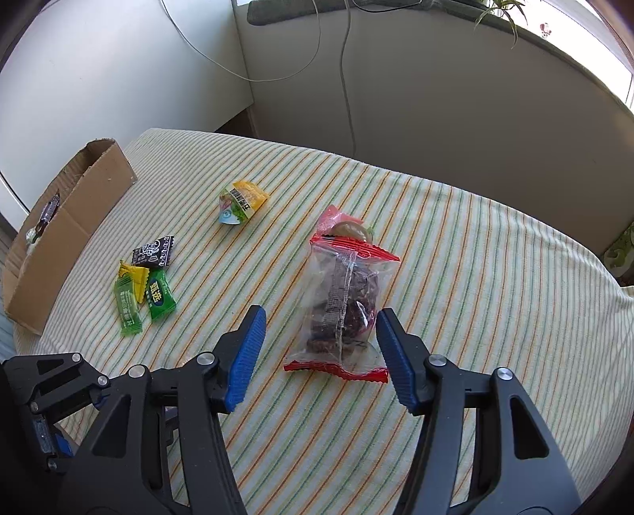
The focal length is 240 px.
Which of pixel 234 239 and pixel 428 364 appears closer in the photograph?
pixel 428 364

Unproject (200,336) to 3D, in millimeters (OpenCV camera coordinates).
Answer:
(-73, 54, 132)

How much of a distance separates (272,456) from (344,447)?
38 mm

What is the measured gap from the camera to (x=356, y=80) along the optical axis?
1.380 ft

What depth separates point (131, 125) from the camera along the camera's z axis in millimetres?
319

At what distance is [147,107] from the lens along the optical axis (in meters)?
0.331

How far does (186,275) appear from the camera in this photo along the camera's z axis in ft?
0.512

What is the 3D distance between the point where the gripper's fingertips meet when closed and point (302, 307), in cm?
1.4

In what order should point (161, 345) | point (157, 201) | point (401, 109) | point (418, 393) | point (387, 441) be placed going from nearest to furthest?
point (418, 393) < point (387, 441) < point (161, 345) < point (157, 201) < point (401, 109)

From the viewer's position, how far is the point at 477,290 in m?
0.131

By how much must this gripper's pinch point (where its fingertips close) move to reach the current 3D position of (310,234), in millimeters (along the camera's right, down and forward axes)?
(-7, -47, 37)

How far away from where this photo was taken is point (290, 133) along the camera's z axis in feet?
2.064

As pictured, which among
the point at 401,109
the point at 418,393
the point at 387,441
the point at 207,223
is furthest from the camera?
the point at 401,109

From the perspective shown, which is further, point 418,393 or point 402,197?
point 402,197

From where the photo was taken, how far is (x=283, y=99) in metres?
0.543

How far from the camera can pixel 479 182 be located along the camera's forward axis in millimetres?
456

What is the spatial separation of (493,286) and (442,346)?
58 mm

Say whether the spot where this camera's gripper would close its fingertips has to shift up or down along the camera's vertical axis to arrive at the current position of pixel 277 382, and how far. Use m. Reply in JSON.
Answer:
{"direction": "down", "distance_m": 0.035}

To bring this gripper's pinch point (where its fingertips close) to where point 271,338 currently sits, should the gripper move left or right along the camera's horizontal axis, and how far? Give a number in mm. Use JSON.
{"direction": "left", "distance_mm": 28}

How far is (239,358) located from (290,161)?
179 mm

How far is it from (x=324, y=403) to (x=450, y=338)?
0.258 ft

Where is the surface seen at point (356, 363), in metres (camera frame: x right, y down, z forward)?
(0.019, 0.059, 0.114)

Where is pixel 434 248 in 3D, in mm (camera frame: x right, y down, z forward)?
(77, -1, 151)

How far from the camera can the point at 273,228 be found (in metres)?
0.172

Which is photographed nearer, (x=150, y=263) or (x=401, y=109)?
(x=150, y=263)

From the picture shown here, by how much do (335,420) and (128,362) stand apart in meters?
0.145

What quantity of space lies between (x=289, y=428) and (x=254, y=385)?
0.031m
